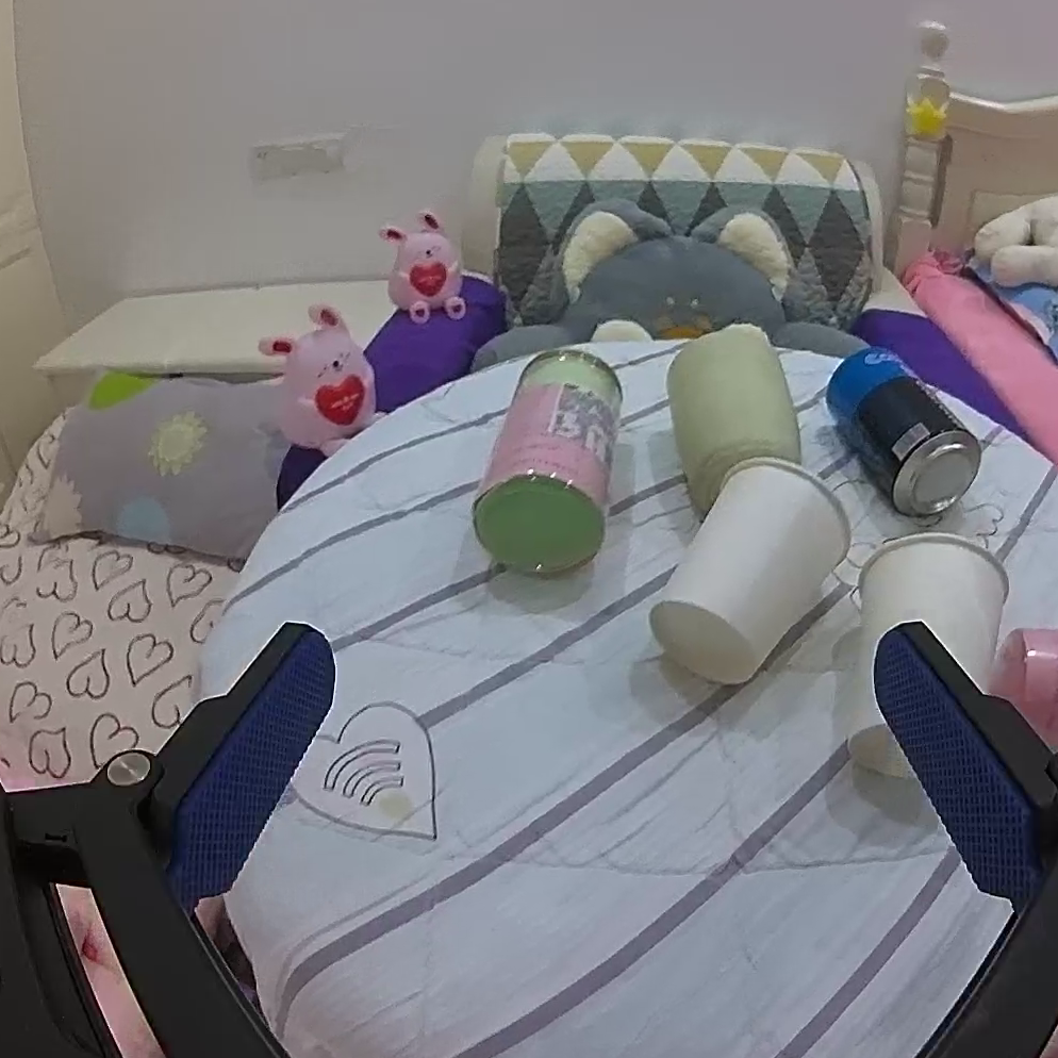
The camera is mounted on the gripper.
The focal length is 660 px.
[request] If you sort the pink-labelled green can at column 540, row 510 and the blue-black can at column 912, row 447 by x ascending, which is at index 0, the blue-black can at column 912, row 447 or the pink-labelled green can at column 540, row 510?
[reply] the pink-labelled green can
[request] Measuring x from the photo's centre, increasing to the left, is the white paper cup at column 776, row 529's horizontal error negative or positive?
[reply] negative
[request] Suppose the pink-labelled green can at column 540, row 510 leans over sideways onto the white paper cup at column 776, row 529. Which side of the pink-labelled green can at column 540, row 510 should be propped, right or left, camera's view?
[reply] right
